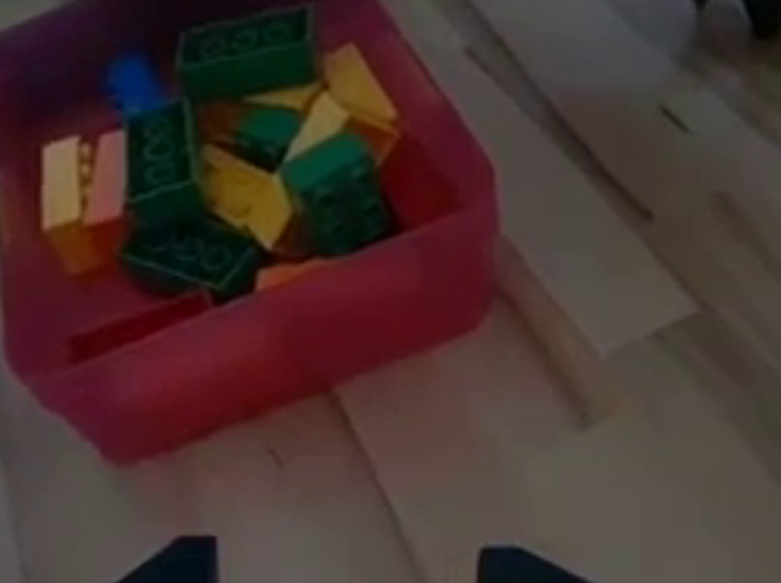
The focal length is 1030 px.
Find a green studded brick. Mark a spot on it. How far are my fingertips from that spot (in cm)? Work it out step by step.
Where the fingertips would meet: at (362, 577), depth ≈ 10.9 cm
Green studded brick: at (249, 54), depth ≈ 46.6 cm
Ahead = object depth - fingertip depth = 46.6 - 10.9 = 35.7 cm
Right of the fingertips ≈ -1.7 cm
Down from the fingertips ≈ -17.8 cm
Total distance = √(ahead² + right² + down²) = √(35.7² + (-1.7)² + (-17.8)²) = 39.9 cm
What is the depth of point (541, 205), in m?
0.428
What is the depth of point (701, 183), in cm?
41.0
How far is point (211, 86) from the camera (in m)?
0.474
